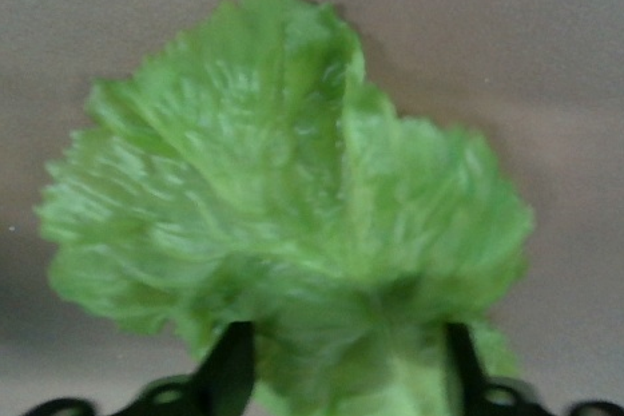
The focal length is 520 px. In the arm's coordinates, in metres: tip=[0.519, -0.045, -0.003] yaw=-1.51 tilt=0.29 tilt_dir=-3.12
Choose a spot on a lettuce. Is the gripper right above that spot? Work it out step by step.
Lettuce: pixel (245, 183)
Where the gripper would land: (352, 348)
Offset right in the picture ≈ -0.023 m
Offset up in the picture ≈ 0.067 m
Picture right, in the arm's axes = (cos(yaw), sin(yaw)) = (cos(-1.51), sin(-1.51)) = (0.061, -0.998)
Picture up, in the arm's axes = (-sin(yaw), cos(yaw)) = (0.998, 0.061)
Move = offset right · picture right + offset up · picture up = -0.023 · (0.061, -0.998) + 0.067 · (0.998, 0.061) = (0.065, 0.027) m
Target = tip + move = (0.519, -0.045) + (0.065, 0.027) = (0.584, -0.018) m
Length of the move = √(0.065² + 0.027²) = 0.070 m
Lined up (within 0.02 m)? 0.070 ≥ 0.02, so no
